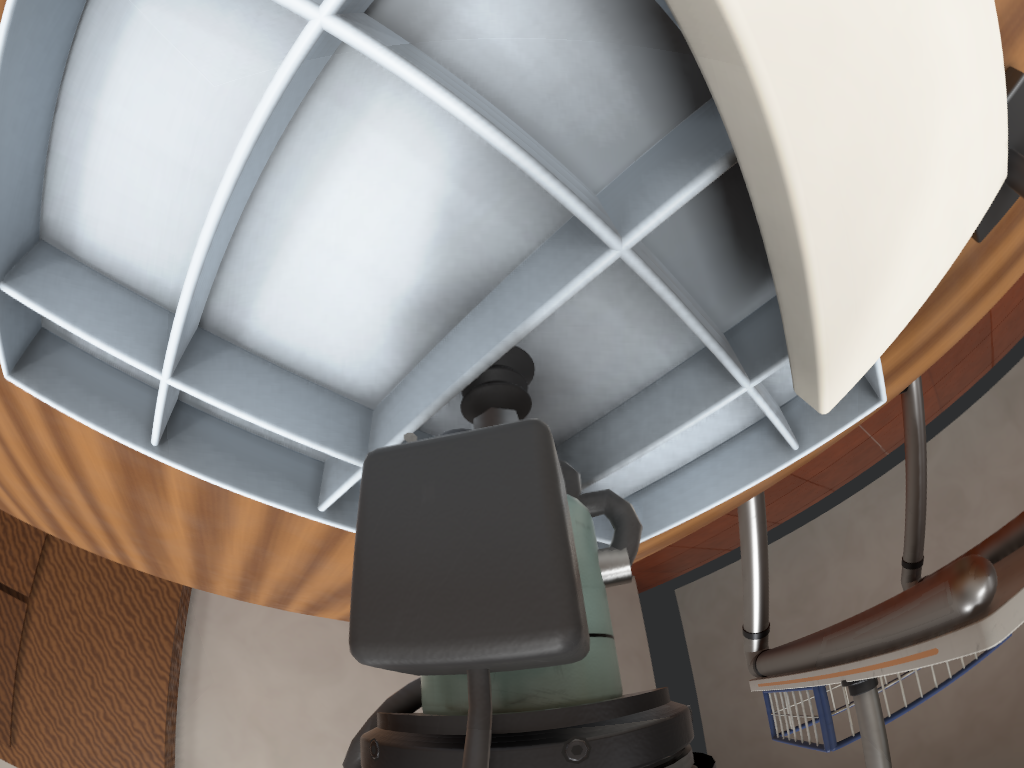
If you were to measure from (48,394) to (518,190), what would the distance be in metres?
0.158

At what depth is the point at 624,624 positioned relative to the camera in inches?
113.12

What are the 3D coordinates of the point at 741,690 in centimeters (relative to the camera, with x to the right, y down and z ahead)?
(202.9, 271.0, 286.3)

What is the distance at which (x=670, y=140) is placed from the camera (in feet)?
0.256

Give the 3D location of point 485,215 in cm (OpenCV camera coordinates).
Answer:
(-0.6, -3.8, 9.3)

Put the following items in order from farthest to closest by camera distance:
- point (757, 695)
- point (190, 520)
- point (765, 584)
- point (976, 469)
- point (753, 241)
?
point (757, 695) > point (976, 469) > point (765, 584) > point (190, 520) > point (753, 241)

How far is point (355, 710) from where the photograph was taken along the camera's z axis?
5.402 feet

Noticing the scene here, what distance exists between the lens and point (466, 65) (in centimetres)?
6.8

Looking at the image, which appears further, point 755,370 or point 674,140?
point 755,370

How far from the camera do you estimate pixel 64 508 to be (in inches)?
9.58

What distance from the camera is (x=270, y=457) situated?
14.3 cm

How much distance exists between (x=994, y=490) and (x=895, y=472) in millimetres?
885

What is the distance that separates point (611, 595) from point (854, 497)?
2.133m

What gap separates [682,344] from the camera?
0.130 metres

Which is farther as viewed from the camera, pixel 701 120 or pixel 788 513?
pixel 788 513

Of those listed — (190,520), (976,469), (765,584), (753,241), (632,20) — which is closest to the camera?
(632,20)

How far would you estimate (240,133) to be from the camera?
2.74 inches

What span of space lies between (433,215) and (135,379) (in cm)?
12.2

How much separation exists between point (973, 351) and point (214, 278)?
3.000 meters

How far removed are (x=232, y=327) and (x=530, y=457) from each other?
0.319 ft

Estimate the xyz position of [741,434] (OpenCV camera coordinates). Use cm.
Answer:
(9.9, 2.2, 17.1)

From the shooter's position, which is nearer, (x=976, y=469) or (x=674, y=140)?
(x=674, y=140)

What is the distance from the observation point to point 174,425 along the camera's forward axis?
120mm
